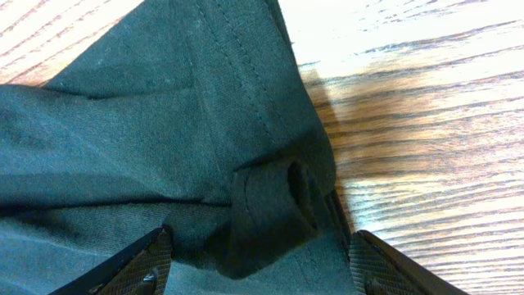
What direction, left or right, puts the gripper in line with the dark fabric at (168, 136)? Answer in a sentence.
=> For the dark fabric, it's left.
Along the gripper's pointing direction, how far is the fingertip plane from the dark fabric? (in cm) Tell me briefly.
=> Roughly 4.0 cm ahead of the tips.
Which direction along the image's vertical axis must the gripper shift to point at the dark fabric? Answer in a sentence.
=> It's up.
